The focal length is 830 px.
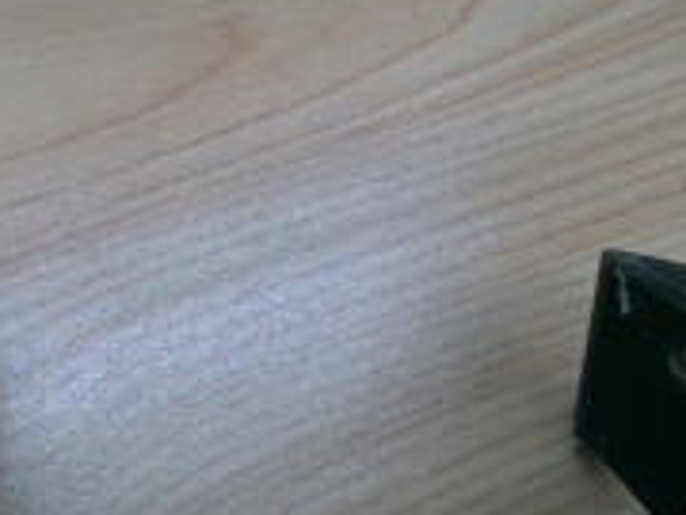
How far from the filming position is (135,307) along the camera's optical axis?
0.106 metres

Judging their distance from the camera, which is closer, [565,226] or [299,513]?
[299,513]

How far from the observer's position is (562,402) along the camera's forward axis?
0.111 m

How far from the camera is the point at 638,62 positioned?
0.143 m

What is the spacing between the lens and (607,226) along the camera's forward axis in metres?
0.126

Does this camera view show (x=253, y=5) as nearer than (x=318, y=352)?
No

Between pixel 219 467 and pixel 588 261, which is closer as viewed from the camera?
pixel 219 467

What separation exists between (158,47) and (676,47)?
8.4 cm

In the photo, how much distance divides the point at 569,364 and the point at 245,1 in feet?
0.245

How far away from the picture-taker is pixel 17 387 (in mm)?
98

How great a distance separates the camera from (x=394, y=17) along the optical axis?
0.139 metres

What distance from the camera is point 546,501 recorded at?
4.12 inches

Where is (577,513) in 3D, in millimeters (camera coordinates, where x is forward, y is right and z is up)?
(105, 27, -30)

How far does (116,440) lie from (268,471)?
1.9 centimetres

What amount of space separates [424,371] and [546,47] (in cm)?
6.2

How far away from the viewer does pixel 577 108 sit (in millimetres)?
136

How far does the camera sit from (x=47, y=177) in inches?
4.45

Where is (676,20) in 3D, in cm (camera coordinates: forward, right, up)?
(14.9, 5.4, 3.9)

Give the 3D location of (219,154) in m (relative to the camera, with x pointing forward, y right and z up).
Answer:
(0.120, -0.018, 0.015)

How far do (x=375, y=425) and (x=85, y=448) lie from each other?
3.6 cm

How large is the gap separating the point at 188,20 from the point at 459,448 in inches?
3.04
